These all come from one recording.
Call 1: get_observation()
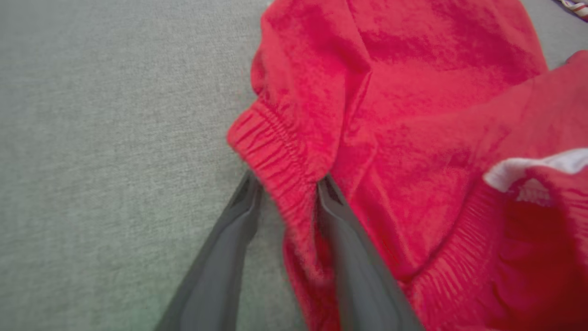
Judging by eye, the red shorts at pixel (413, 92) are 12.5 centimetres from the camera.
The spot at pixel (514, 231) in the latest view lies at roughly 9.0 centimetres from the camera.
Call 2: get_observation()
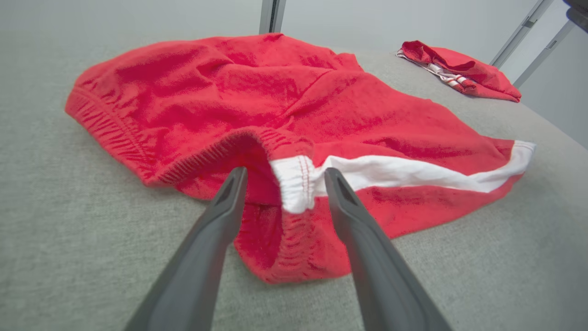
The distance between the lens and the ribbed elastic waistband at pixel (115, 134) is 12.9 centimetres.
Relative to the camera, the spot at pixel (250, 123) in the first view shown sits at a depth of 9.0 centimetres.
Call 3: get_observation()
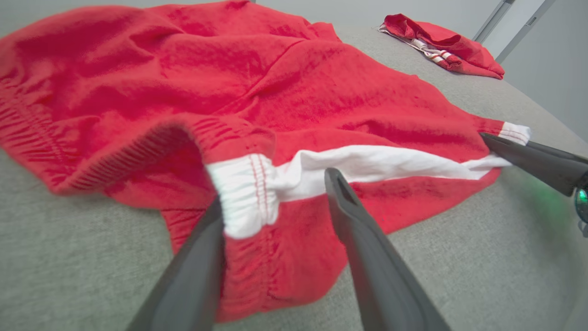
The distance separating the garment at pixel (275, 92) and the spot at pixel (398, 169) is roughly 9.2 centimetres.
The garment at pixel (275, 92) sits 15.0 centimetres from the camera.
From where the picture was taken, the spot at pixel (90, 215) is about 10.1 centimetres away.
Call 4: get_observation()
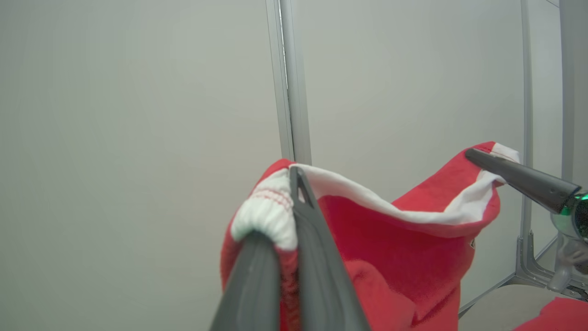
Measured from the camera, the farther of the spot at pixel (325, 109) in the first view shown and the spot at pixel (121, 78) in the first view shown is the spot at pixel (121, 78) in the first view shown.
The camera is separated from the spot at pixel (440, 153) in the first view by 10.1 centimetres.
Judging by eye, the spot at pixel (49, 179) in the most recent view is 31.9 centimetres from the camera.
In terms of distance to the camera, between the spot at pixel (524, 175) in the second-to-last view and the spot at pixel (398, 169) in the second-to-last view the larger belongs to the spot at pixel (524, 175) in the second-to-last view.
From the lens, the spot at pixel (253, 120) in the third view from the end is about 16.5 centimetres away.
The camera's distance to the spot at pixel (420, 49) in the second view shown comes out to 43.5 centimetres.
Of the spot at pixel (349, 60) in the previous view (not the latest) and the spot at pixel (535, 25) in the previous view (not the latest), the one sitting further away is the spot at pixel (535, 25) in the previous view (not the latest).
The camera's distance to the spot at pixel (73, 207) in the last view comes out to 33.3 centimetres.
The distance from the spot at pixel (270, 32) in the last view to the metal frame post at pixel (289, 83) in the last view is 10.3 centimetres.
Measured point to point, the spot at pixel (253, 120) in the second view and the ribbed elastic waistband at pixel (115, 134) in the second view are 8.5 centimetres apart.
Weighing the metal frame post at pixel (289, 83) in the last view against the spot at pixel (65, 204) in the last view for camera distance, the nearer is the spot at pixel (65, 204) in the last view.
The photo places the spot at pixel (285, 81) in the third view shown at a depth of 15.0 centimetres.
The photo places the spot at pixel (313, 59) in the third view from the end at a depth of 22.8 centimetres.
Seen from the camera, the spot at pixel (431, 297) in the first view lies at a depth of 8.1 centimetres.
